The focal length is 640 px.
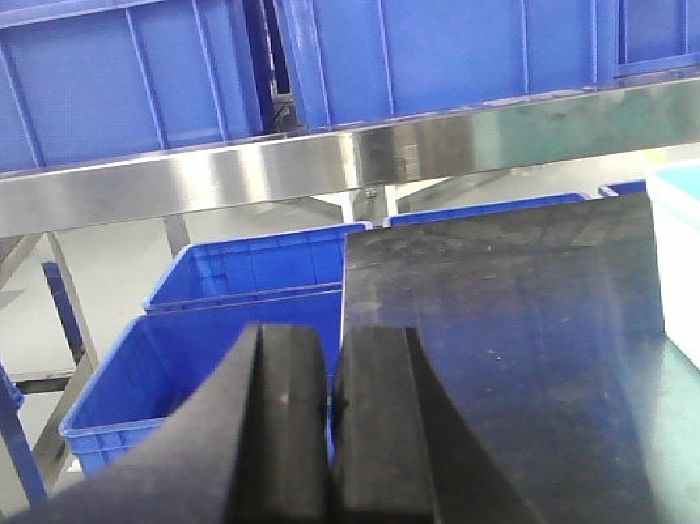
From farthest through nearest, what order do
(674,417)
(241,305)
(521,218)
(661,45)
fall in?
(241,305) → (661,45) → (521,218) → (674,417)

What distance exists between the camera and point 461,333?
439mm

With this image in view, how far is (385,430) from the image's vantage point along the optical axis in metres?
0.090

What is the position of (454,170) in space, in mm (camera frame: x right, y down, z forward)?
(100, -88, 621)

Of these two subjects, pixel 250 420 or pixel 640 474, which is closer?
pixel 250 420

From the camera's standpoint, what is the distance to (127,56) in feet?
2.022

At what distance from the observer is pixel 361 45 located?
2.083 ft

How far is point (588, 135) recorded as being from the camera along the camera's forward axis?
60.9cm

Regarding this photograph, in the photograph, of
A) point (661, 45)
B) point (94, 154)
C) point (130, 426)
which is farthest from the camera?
point (130, 426)

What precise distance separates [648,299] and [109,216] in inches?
18.94

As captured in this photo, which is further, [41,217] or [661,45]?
[661,45]

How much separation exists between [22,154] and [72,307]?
33.02 inches

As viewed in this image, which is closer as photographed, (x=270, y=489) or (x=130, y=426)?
(x=270, y=489)

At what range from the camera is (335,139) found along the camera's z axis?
610 mm

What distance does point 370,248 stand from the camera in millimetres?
594

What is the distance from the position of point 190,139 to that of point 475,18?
30.7 centimetres

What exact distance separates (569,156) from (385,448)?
58.0 centimetres

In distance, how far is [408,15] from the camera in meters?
0.625

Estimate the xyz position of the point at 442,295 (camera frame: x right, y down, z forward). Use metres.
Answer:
(0.070, 0.025, 0.492)

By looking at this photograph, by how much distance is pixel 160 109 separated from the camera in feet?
2.094

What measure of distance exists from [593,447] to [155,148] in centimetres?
49.9

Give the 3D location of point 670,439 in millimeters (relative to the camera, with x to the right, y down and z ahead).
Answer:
(153, 85, 327)

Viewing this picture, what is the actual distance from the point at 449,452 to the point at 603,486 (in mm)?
254
